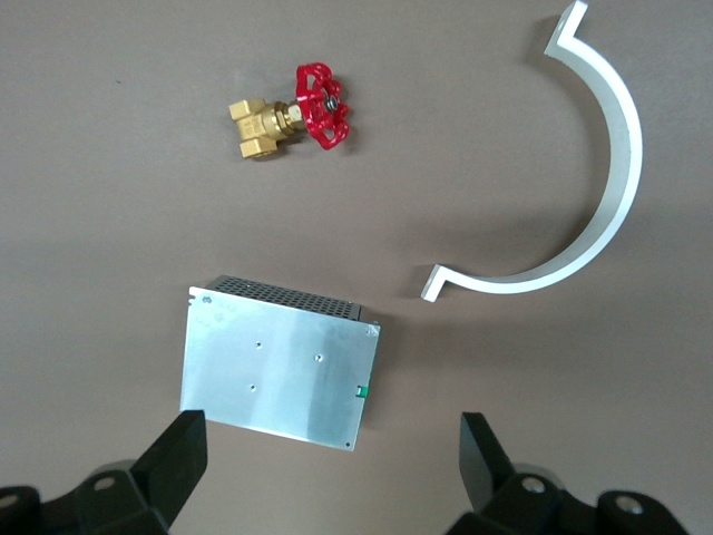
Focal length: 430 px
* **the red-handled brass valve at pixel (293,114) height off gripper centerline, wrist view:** up 15 cm
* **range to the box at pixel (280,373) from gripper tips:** 14 cm
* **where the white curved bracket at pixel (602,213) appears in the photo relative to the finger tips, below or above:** above
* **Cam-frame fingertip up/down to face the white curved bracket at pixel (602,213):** up
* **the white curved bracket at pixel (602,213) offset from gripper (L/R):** right 17 cm
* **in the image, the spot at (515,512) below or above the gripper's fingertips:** below
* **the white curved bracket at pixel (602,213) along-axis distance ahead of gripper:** 13 cm
